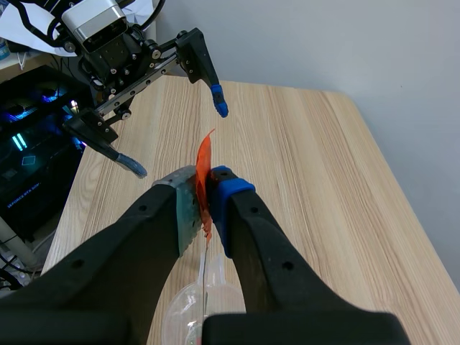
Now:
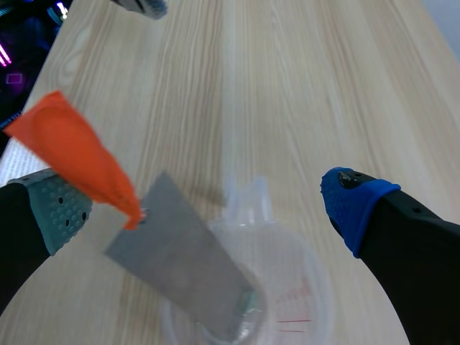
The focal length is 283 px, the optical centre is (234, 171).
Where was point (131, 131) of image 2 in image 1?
hidden
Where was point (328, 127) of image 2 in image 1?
[276, 207]
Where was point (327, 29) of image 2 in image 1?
[277, 129]
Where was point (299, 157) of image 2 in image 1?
hidden
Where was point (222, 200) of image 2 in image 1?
[200, 266]
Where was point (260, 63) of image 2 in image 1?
[227, 161]
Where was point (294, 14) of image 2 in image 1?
[253, 118]
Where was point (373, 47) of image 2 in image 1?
[312, 139]
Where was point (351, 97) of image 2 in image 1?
[294, 181]
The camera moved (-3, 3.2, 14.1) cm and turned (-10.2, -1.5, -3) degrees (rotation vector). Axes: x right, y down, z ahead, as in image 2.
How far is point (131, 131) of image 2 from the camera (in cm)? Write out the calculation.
Match in image 1: hidden, so can't triangulate
Depth by eye ≈ 29.0 cm
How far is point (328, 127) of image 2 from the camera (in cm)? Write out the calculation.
Match in image 1: (276, 207)
Lens distortion: small
Without the rotation = (276, 207) rotated by (10.2, 1.5, 3) degrees = (283, 159)
Shift in x = 283 − 328 = -45 px
Pixels from centre = 283 − 234 = 49 px
Depth = (focal length × move right − pixels from centre × move ahead) / shift = (283 × (-3) − 49 × 14.1) / (-45) = (-849 − 690.9) / (-45) = -1539.9 / (-45) = 34.2 cm
